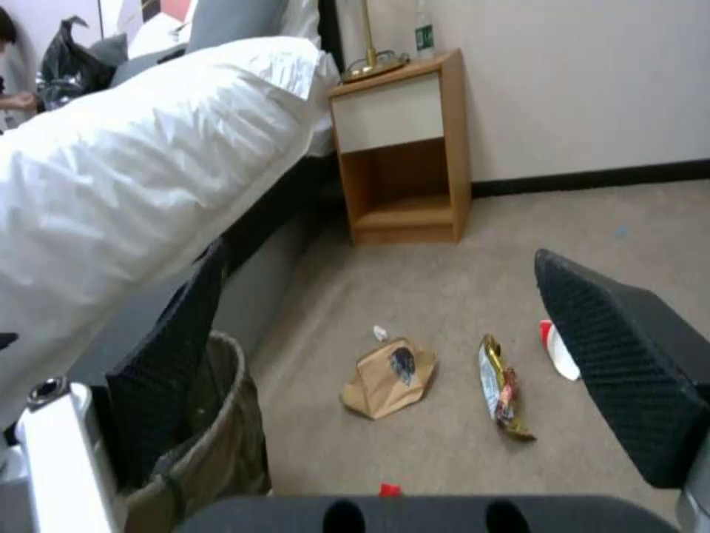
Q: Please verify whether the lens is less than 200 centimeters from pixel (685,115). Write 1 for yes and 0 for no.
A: 1
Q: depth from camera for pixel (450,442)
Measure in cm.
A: 65.4 centimeters
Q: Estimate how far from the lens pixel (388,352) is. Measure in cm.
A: 75.8 centimeters
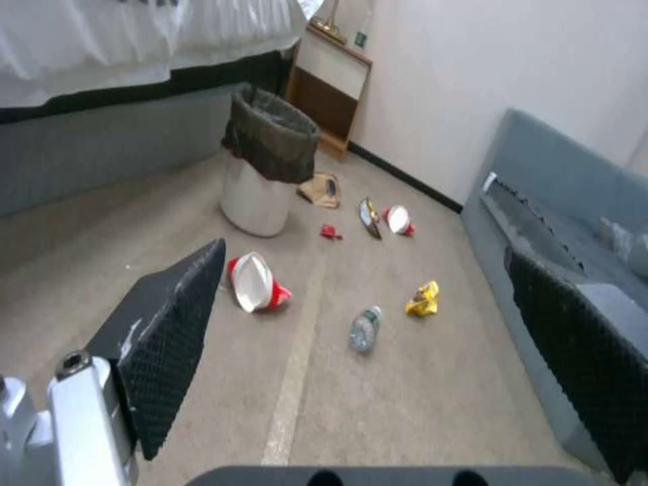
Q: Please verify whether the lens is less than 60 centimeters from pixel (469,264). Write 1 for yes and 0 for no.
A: 0
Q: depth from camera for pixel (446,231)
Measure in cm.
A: 178.4 centimeters
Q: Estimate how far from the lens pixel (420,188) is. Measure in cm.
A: 215.6 centimeters
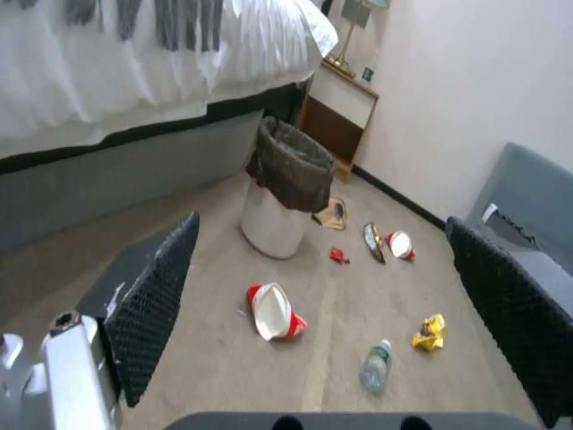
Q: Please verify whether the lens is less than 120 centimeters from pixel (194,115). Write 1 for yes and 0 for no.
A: 1
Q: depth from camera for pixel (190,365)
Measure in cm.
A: 53.9 centimeters
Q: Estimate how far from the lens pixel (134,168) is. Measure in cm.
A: 72.9 centimeters
